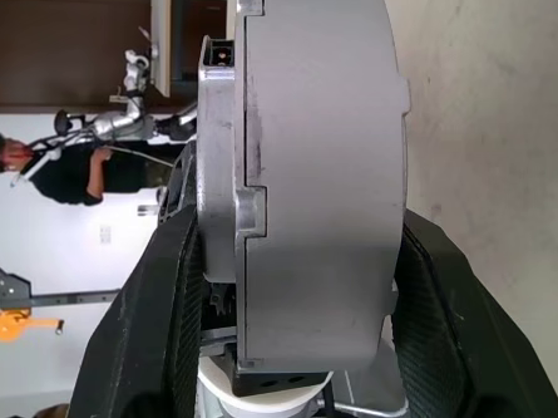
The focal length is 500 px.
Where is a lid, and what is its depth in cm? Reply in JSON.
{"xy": [217, 160], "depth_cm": 8.5}
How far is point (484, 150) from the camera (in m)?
0.192
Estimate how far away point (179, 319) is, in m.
0.067
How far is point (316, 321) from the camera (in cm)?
8.0
